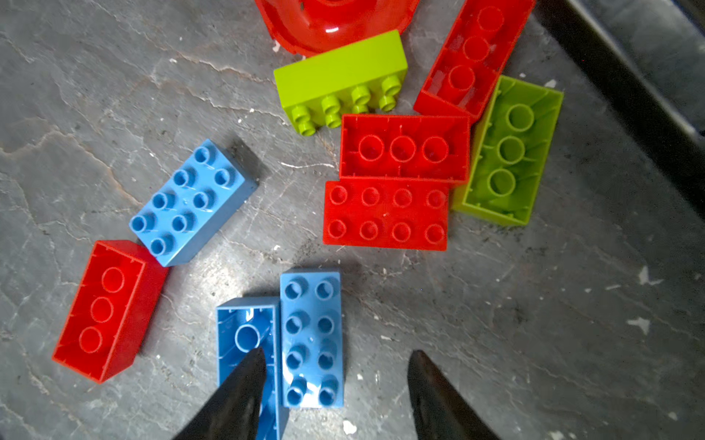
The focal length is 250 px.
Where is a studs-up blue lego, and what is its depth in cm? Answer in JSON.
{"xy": [209, 187], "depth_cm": 13.5}
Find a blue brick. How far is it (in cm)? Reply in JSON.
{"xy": [248, 316], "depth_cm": 13.5}
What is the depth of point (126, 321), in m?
0.13
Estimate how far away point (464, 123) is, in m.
0.12
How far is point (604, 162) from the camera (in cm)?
13.9
